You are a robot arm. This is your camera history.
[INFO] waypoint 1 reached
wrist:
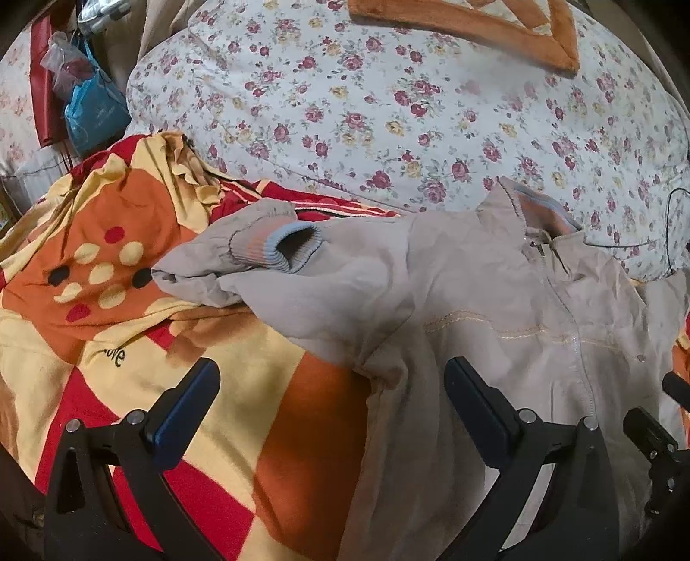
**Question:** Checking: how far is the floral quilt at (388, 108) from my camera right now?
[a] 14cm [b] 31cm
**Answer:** b

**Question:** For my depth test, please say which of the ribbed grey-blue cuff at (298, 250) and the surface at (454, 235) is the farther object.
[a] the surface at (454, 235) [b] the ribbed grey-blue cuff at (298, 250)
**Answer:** a

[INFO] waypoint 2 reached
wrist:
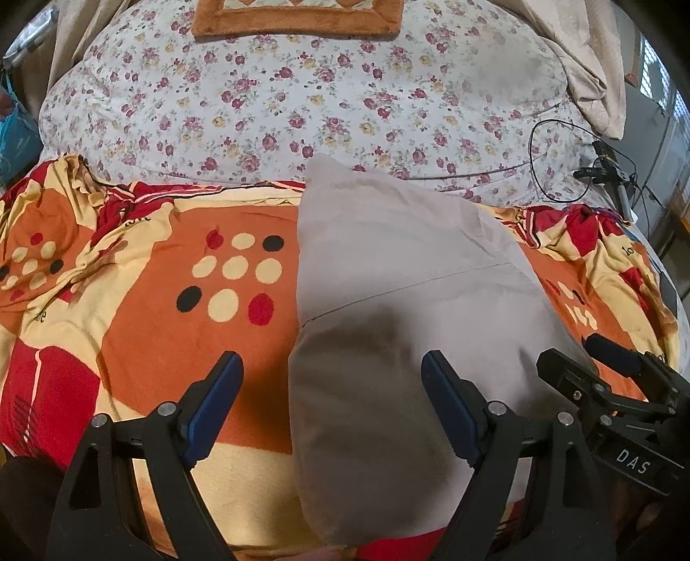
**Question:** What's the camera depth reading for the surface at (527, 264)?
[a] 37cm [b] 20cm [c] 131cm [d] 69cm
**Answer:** b

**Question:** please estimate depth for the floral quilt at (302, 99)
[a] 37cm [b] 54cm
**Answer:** a

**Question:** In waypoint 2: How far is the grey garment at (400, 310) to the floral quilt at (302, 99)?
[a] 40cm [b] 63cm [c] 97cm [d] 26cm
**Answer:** a

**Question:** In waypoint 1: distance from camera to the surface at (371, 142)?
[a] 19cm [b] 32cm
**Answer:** b

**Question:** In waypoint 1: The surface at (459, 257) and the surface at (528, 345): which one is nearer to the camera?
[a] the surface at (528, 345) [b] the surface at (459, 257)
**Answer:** a

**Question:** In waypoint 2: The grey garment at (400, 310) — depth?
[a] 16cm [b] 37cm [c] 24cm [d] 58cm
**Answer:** a

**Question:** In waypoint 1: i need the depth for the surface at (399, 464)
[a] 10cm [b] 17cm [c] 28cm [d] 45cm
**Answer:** a

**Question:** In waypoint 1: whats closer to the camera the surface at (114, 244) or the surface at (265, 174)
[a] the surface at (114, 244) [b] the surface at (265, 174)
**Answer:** a

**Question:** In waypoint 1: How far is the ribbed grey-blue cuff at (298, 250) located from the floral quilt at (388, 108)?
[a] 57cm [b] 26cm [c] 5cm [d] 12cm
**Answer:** b

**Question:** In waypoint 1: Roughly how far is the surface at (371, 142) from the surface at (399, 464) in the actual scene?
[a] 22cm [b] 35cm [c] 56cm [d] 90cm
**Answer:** b

